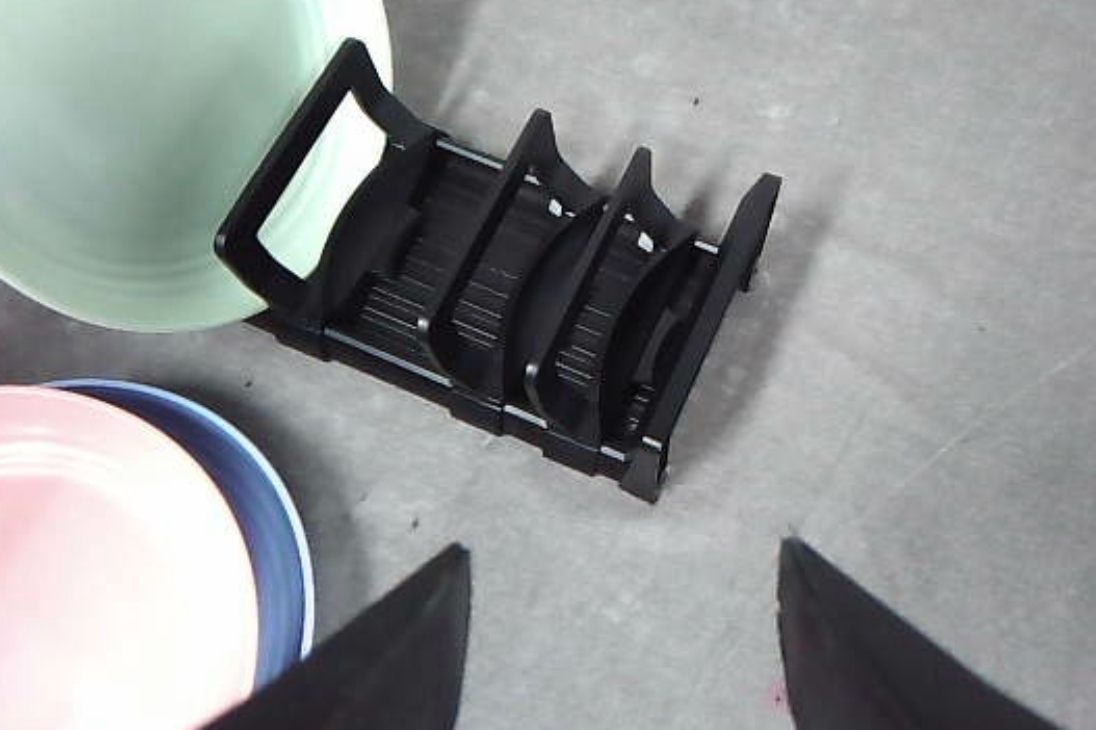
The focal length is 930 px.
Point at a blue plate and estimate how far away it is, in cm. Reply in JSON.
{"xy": [238, 466], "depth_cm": 37.3}
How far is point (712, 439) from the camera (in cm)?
39.2
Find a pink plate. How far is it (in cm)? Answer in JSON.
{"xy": [98, 581], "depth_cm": 37.1}
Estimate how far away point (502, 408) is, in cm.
37.4
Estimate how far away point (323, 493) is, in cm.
38.5
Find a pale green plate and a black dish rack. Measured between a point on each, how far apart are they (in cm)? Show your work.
Pale green plate: at (150, 7), depth ≈ 34.7 cm
Black dish rack: at (533, 300), depth ≈ 37.5 cm
Difference in the image plane ≈ 17.4 cm
Depth difference = 37.5 − 34.7 = 2.8 cm
Straight-line distance = √(difference in the image plane² + depth difference²) = √(17.4² + 2.8²) = 17.6 cm
